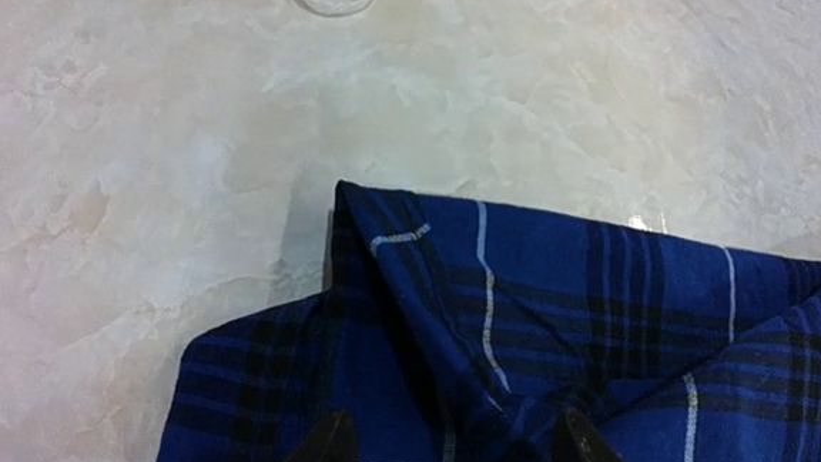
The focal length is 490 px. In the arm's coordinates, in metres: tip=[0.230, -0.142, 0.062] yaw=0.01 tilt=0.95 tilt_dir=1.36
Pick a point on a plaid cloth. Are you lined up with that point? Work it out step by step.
Plaid cloth: pixel (746, 378)
Going straight down, the gripper lands at: (411, 430)
Offset right in the picture ~ 0.102 m
Offset up in the picture ~ 0.008 m
Picture right, in the arm's axes = (cos(yaw), sin(yaw)) = (cos(0.01), sin(0.01)) = (1.000, 0.010)
Picture up, in the arm's axes = (-sin(yaw), cos(yaw)) = (-0.010, 1.000)
Move = offset right * picture right + offset up * picture up = 0.102 * (1.000, 0.010) + 0.008 * (-0.010, 1.000) = (0.102, 0.009) m
New position = tip + move = (0.230, -0.142) + (0.102, 0.009) = (0.332, -0.133) m
Distance to move = sqrt(0.102**2 + 0.009**2) = 0.102 m
Lined up (within 0.02 m)? 0.102 >= 0.02, so no
